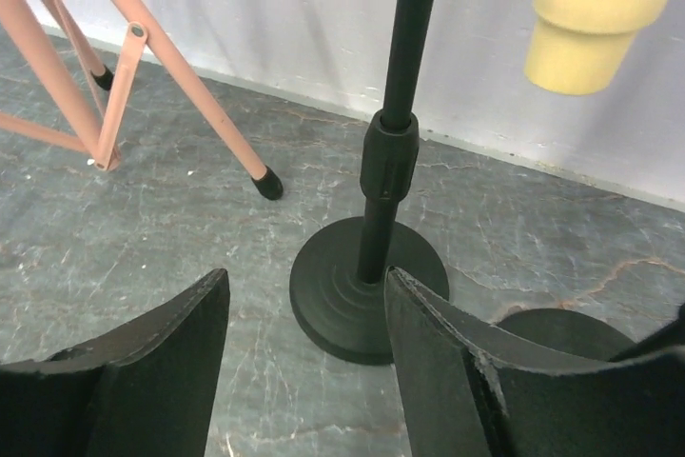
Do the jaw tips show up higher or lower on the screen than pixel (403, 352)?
Higher
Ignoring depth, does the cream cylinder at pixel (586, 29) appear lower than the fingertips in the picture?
Nope
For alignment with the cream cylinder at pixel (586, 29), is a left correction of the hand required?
Nope
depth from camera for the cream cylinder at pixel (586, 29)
10.4 cm
